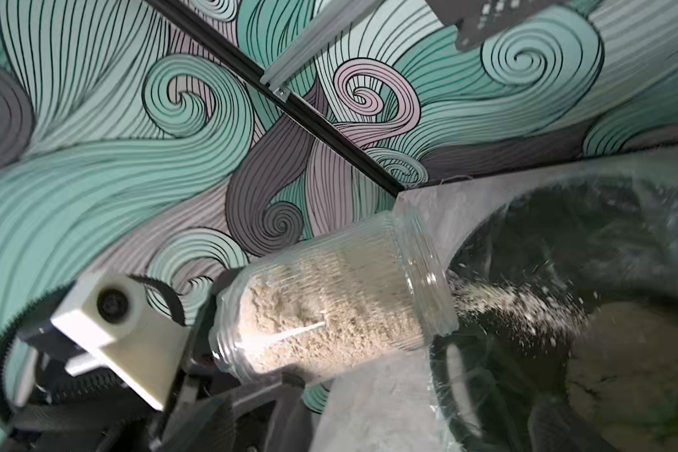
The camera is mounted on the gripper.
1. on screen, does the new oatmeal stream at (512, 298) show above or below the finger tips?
In the picture, the new oatmeal stream at (512, 298) is above the finger tips.
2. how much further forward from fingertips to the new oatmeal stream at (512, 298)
Approx. 20.0 cm.
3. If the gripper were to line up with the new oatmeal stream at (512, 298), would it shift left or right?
Pretty sure it's right.
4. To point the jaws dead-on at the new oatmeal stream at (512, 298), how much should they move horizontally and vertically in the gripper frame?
You'd move 13.3 cm right and 11.7 cm down.
